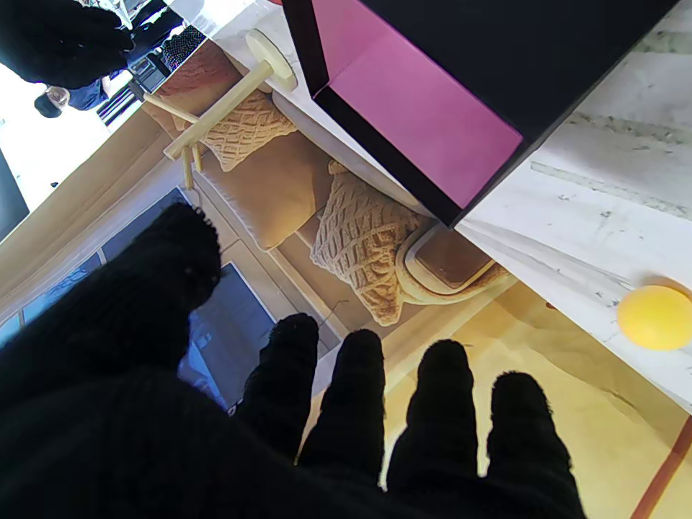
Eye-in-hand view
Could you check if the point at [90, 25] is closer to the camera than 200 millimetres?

no

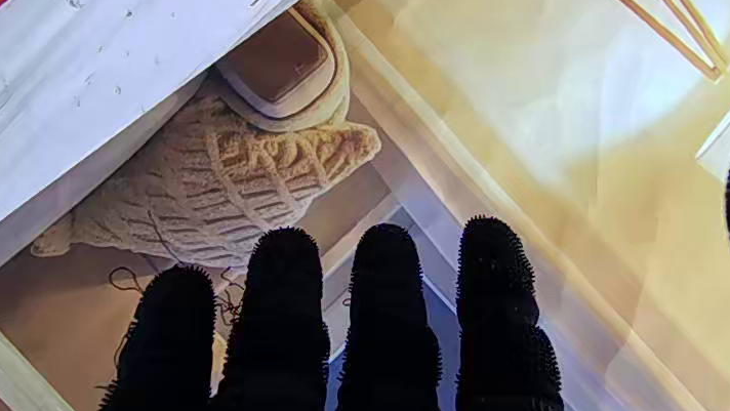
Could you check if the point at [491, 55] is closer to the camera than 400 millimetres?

no

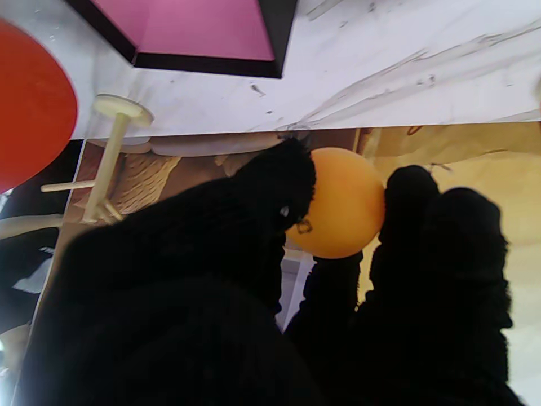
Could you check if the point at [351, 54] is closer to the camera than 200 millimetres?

no

